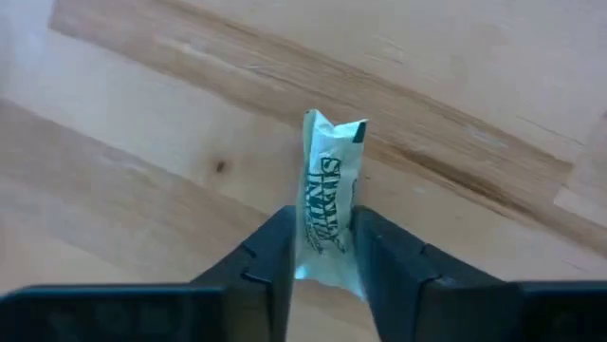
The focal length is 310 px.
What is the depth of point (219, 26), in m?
0.101
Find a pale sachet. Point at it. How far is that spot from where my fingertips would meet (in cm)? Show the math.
Where the fingertips would meet: at (332, 221), depth: about 10.9 cm
Pale sachet: at (325, 257), depth: about 10.3 cm
Ahead = object depth - fingertip depth = 10.3 - 10.9 = -0.6 cm
Right of the fingertips: about -0.3 cm
Down from the fingertips: about 1.1 cm
Straight-line distance = sqrt(ahead^2 + right^2 + down^2) = sqrt((-0.6)^2 + (-0.3)^2 + 1.1^2) = 1.3 cm
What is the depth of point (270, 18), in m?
0.100
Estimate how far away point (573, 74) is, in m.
0.095
